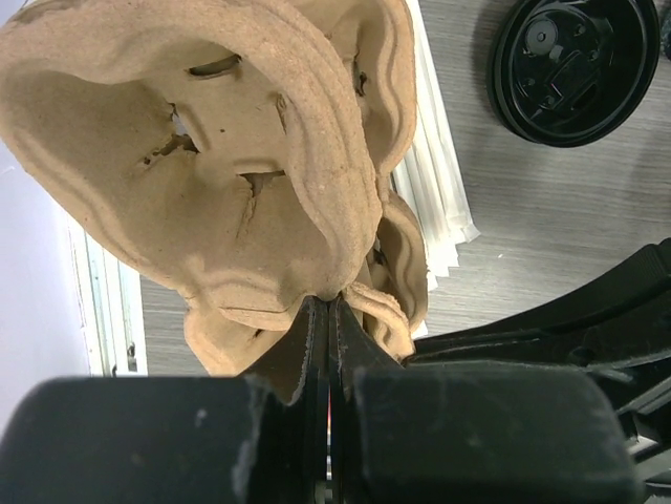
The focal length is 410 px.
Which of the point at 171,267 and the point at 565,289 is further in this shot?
the point at 565,289

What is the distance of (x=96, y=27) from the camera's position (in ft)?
0.351

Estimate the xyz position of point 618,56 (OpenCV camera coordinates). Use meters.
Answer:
(0.162, -0.114, 0.235)

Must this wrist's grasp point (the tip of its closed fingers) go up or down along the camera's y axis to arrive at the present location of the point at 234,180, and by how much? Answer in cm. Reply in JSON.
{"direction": "up", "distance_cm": 5.1}

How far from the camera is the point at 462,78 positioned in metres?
0.257

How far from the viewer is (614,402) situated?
168 mm

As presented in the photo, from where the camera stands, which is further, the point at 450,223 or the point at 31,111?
the point at 450,223

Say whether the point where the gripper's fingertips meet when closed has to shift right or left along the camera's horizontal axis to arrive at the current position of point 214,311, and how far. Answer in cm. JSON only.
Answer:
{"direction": "left", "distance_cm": 4.8}

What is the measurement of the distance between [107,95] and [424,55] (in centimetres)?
18.2

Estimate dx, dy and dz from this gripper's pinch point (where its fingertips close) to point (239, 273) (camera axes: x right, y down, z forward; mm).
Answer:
(-34, -11, 10)

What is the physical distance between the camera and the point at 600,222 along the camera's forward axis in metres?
0.302

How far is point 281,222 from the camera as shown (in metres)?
0.167

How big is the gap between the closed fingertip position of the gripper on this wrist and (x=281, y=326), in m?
0.026

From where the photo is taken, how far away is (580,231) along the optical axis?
1.000 ft

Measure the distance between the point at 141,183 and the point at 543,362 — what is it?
183 mm

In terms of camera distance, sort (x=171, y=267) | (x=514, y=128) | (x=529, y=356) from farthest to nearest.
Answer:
(x=514, y=128), (x=529, y=356), (x=171, y=267)

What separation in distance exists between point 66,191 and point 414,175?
0.671ft

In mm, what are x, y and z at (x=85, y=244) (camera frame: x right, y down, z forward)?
(-216, -9, 352)

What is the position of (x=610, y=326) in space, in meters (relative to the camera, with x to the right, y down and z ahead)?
(0.113, 0.029, 0.167)

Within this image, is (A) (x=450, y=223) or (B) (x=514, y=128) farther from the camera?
(A) (x=450, y=223)

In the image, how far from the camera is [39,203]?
309 millimetres

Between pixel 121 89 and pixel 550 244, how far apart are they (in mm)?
294

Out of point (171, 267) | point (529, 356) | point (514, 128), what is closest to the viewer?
point (171, 267)

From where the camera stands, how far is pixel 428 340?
8.16 inches

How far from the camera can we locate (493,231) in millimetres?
303

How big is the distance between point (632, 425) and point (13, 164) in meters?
0.382

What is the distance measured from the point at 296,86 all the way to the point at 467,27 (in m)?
0.188
